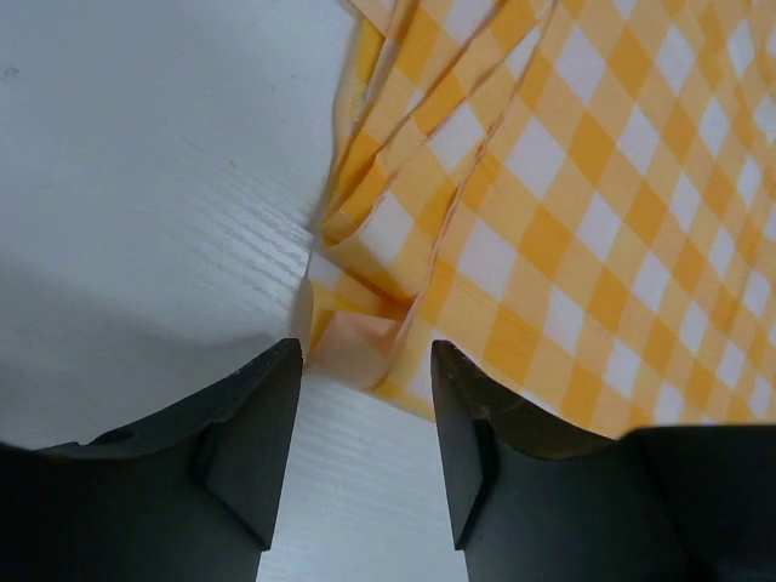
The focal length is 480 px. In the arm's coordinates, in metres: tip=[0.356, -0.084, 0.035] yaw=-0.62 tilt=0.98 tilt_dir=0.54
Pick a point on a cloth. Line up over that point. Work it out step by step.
Cloth: pixel (553, 181)
Going straight down, the gripper lands at: (364, 347)
Gap right in the image ~ 0.096 m
Gap up in the image ~ 0.065 m
Image right, in the arm's axes = (cos(yaw), sin(yaw)) = (cos(-0.62), sin(-0.62)) = (0.814, -0.581)
Image up, in the arm's axes = (-sin(yaw), cos(yaw)) = (0.581, 0.814)
Move = gap right * image right + gap up * image up = 0.096 * (0.814, -0.581) + 0.065 * (0.581, 0.814) = (0.116, -0.003) m
Goal = tip + move = (0.356, -0.084) + (0.116, -0.003) = (0.472, -0.087) m
Distance to move = sqrt(0.116**2 + (-0.003)**2) = 0.116 m
Lined up before moving (within 0.02 m)? 0.116 >= 0.02, so no
